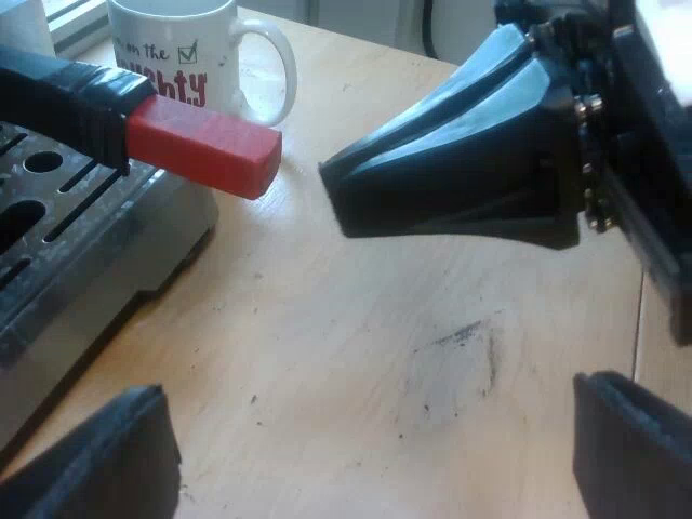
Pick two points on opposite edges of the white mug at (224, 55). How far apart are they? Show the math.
Real span: about 11.8 cm
Edge pixels: (111, 25), (296, 75)
Span in the image = sqrt((296 - 111)^2 + (75 - 25)^2) = 192 px
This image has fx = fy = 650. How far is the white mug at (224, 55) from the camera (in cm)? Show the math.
Distance from the camera = focal length * real span / span in the image = 650 * 11.8 / 192 = 39.9 cm
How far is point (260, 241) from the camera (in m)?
0.397
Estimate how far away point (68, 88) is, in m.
0.212
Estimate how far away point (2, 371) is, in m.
0.257
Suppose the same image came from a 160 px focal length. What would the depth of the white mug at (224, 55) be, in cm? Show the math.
Distance from the camera = focal length * real span / span in the image = 160 * 11.8 / 192 = 9.8 cm
